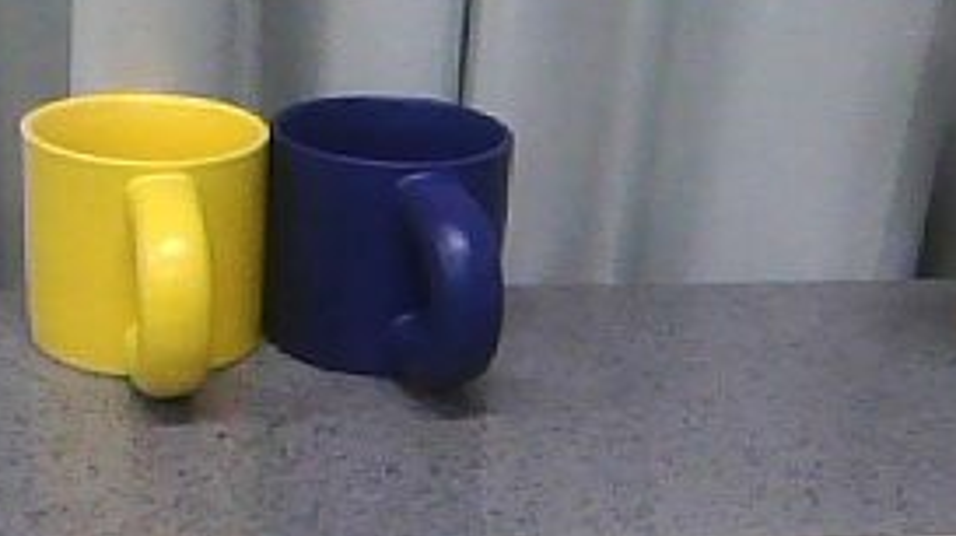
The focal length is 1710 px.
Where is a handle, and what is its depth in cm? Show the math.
Location: (166, 338)
Endpoints: (169, 176), (169, 397)
Apparent size = 397 − 176 = 221 px
Actual size ≈ 7.4 cm
Distance from the camera = focal length × actual size / apparent size = 1710 × 7.4 / 221 = 57.3 cm
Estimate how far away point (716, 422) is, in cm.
60.6
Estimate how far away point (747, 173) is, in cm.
71.2
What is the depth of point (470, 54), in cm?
66.9
